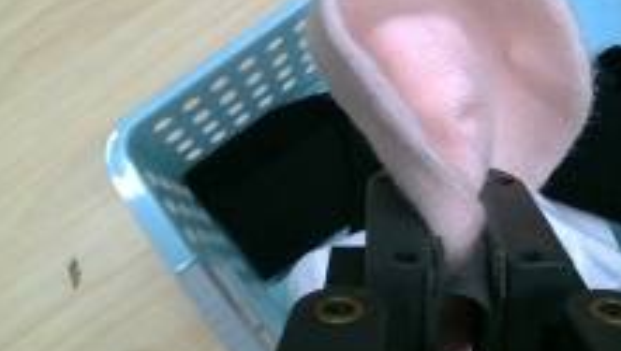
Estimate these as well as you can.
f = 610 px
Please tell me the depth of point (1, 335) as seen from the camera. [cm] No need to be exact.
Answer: 33 centimetres.
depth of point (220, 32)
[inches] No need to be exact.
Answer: 14 inches.
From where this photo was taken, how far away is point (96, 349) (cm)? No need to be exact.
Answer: 33 centimetres.
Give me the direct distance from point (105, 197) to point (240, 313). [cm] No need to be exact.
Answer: 14 centimetres.
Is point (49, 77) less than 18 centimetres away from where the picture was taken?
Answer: Nope.
